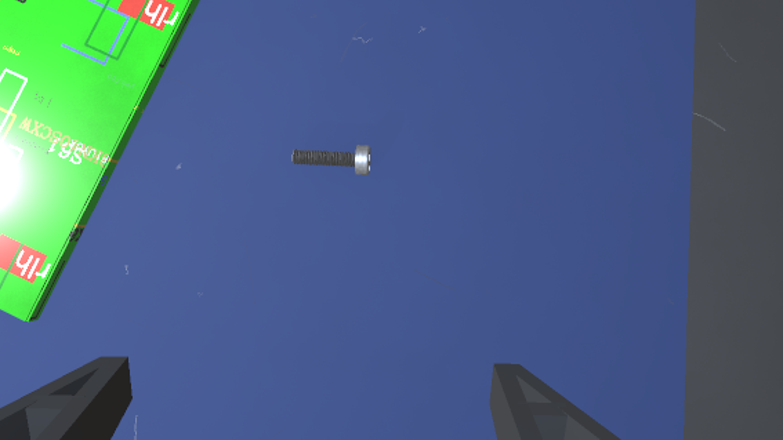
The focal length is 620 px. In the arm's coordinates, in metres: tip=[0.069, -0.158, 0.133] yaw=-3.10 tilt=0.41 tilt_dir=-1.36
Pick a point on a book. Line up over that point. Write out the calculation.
Book: at (60, 93)
Going straight down, the gripper lands at: (383, 296)
Offset right in the image: about -0.171 m
Offset up in the image: about 0.101 m
Image right, in the arm's axes = (cos(yaw), sin(yaw)) = (cos(-3.10), sin(-3.10)) = (-0.999, -0.042)
Image up, in the arm's axes = (-sin(yaw), cos(yaw)) = (0.042, -0.999)
Move = offset right * image right + offset up * image up = -0.171 * (-0.999, -0.042) + 0.101 * (0.042, -0.999) = (0.175, -0.094) m
New position = tip + move = (0.069, -0.158) + (0.175, -0.094) = (0.244, -0.252) m
Length of the move = sqrt(0.175^2 + (-0.094)^2) = 0.199 m
Lined up already (within 0.02 m)? 0.199 >= 0.02, so no
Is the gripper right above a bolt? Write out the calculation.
Bolt: at (336, 159)
Going straight down, the gripper lands at: (383, 296)
Offset right in the image: about -0.025 m
Offset up in the image: about 0.069 m
Image right, in the arm's axes = (cos(yaw), sin(yaw)) = (cos(-3.10), sin(-3.10)) = (-0.999, -0.042)
Image up, in the arm's axes = (-sin(yaw), cos(yaw)) = (0.042, -0.999)
Move = offset right * image right + offset up * image up = -0.025 * (-0.999, -0.042) + 0.069 * (0.042, -0.999) = (0.028, -0.068) m
New position = tip + move = (0.069, -0.158) + (0.028, -0.068) = (0.097, -0.226) m
Length of the move = sqrt(0.028^2 + (-0.068)^2) = 0.074 m
Lined up (within 0.02 m)? 0.074 >= 0.02, so no
